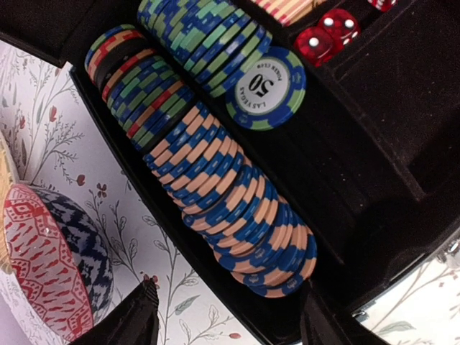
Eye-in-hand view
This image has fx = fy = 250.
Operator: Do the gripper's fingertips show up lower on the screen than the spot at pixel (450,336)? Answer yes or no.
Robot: No.
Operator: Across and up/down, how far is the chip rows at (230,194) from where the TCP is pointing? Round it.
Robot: Right by 0 centimeters, up by 4 centimeters.
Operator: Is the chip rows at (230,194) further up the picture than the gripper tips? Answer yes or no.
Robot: Yes.
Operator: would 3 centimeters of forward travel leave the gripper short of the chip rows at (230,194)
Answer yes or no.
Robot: No.
